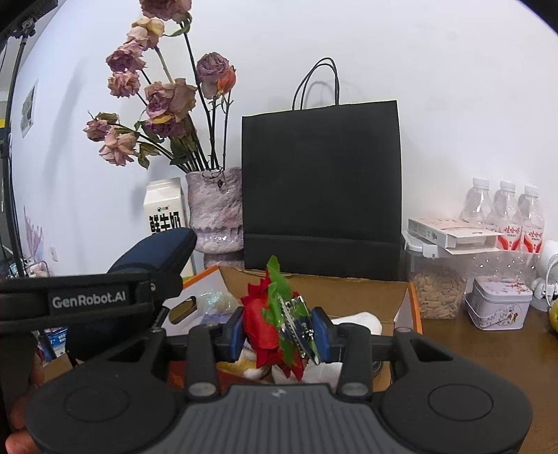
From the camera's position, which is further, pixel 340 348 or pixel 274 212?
pixel 274 212

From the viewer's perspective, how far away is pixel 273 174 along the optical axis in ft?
1.292

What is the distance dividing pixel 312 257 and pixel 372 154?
7.02 inches

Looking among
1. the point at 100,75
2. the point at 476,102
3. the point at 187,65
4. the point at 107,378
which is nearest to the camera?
the point at 107,378

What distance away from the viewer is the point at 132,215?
0.694 meters

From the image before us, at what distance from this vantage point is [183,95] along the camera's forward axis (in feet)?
1.040

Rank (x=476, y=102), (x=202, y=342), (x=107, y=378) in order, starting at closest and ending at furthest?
1. (x=107, y=378)
2. (x=202, y=342)
3. (x=476, y=102)

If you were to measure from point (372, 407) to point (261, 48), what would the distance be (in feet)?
1.984

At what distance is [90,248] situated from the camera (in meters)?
0.852

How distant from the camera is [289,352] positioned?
118 millimetres

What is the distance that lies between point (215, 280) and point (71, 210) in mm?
932

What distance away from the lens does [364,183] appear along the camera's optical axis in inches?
13.30

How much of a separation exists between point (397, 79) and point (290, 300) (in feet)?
1.511

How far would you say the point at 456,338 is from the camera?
0.299 metres

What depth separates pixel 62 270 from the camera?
1057mm

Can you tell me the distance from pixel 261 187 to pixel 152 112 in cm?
21.5

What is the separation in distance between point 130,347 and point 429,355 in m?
0.101

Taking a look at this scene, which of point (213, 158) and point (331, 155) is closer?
point (331, 155)

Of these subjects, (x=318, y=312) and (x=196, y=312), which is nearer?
(x=318, y=312)

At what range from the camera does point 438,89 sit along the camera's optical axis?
33.8 cm

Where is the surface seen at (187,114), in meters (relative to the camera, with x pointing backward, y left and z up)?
(-0.353, 0.148, 0.219)

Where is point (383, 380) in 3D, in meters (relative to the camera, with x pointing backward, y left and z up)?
(-0.250, -0.115, -0.144)

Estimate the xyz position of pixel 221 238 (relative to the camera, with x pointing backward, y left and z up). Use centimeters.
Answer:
(-44.3, 10.1, 2.3)
